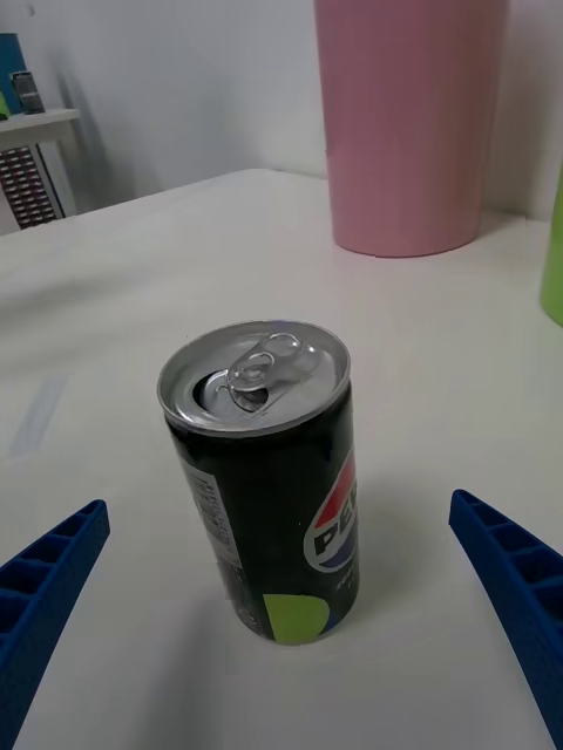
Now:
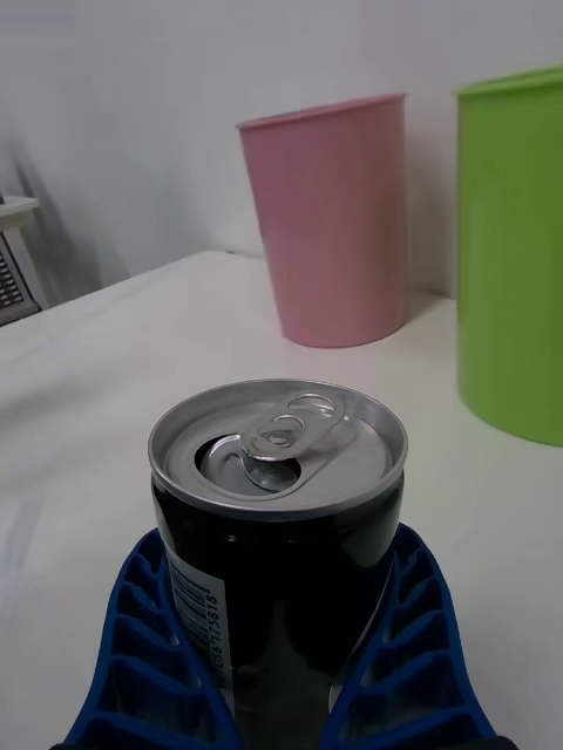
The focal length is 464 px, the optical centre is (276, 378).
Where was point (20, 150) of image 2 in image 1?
[62, 58]
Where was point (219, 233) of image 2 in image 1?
[268, 147]
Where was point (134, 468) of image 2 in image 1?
[166, 354]
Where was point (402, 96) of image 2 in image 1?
out of view
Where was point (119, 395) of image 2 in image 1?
[153, 289]
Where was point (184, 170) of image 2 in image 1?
[236, 73]
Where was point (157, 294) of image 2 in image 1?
[198, 203]
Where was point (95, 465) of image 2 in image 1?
[124, 350]
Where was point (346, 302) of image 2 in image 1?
[414, 202]
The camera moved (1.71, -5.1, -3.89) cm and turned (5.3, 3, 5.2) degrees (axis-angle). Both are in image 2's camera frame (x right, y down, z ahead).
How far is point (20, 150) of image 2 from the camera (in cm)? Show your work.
Match in image 1: (62, 58)
Lens distortion: too large to triangulate
Depth by eye ≈ 162.5 cm
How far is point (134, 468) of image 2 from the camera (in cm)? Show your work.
Match in image 1: (166, 354)
Lens distortion: small
Corrected for the turn = (166, 354) rotated by (-5.3, -3, -5.2) degrees = (140, 408)
Parallax in y = 408 - 468 = -60 px
Pixels from centre = 408 - 378 = 30 px
Depth = (focal length * move down - pixels from centre * move ahead) / parallax = (464 * (-5.1) - 30 * (-3.89)) / (-60) = (-2366.4 - (-116.7)) / (-60) = -2249.7 / (-60) = 37.5 cm
